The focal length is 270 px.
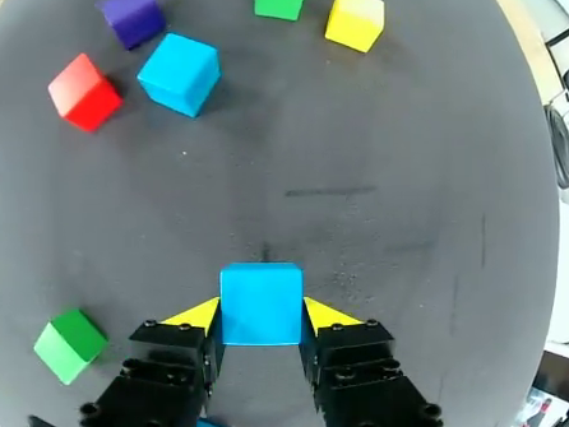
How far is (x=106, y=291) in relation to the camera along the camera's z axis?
12.6cm

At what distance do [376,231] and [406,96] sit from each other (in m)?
0.094

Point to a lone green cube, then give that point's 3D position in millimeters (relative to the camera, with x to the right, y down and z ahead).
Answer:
(70,344), at (-109, 70, 94)

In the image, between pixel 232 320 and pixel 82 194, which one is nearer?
pixel 232 320

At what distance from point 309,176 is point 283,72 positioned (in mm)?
66

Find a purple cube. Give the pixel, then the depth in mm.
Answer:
(132, 13), 104 mm

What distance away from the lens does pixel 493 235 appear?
166 millimetres

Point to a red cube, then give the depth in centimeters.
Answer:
(84, 91), 9.9 centimeters

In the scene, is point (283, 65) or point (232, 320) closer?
point (232, 320)

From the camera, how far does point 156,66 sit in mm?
106

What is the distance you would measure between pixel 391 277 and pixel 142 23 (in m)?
0.217

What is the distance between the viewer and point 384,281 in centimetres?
15.0

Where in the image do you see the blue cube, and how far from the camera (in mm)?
[260,303], 91 mm

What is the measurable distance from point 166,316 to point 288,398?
9.0cm

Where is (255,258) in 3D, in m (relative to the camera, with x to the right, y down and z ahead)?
(-0.015, 0.023, 0.139)

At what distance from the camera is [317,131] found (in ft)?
0.481

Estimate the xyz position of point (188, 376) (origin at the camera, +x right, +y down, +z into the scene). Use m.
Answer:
(-0.026, 0.045, 0.061)

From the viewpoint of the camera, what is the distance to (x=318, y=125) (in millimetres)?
147

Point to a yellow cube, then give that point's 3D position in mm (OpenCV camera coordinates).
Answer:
[354,18], at (43, -115, 125)

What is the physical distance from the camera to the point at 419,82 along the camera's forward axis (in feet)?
0.524

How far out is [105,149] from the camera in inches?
5.04
